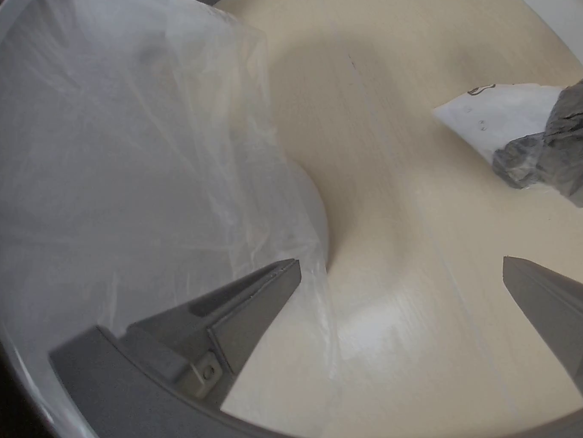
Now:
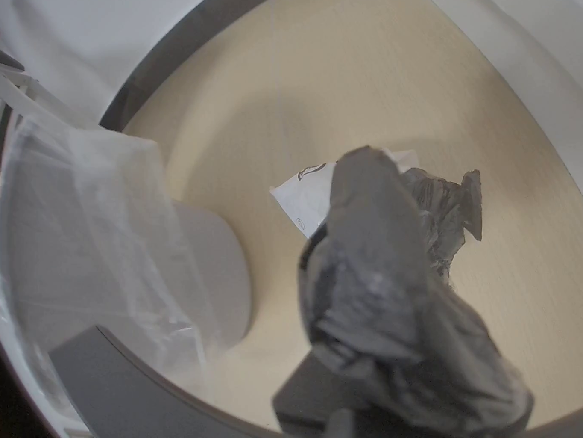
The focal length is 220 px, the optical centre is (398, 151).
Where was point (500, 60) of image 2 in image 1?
[553, 16]
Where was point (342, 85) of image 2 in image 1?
[412, 25]
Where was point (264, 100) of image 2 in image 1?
[320, 39]
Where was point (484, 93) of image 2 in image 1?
[541, 41]
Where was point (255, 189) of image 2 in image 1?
[324, 124]
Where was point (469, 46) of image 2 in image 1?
[521, 4]
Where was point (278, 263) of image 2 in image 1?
[363, 198]
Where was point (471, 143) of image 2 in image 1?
[539, 79]
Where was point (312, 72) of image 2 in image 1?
[374, 14]
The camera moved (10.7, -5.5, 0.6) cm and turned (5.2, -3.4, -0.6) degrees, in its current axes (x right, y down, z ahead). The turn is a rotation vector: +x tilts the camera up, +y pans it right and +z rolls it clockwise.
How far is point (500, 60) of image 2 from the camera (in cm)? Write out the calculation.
Same point in image 1: (553, 16)
Lens distortion: too large to triangulate
Estimated depth ~ 22.3 cm
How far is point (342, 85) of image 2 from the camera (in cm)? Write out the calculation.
Same point in image 1: (412, 25)
Lens distortion: too large to triangulate
Estimated depth ~ 27.0 cm
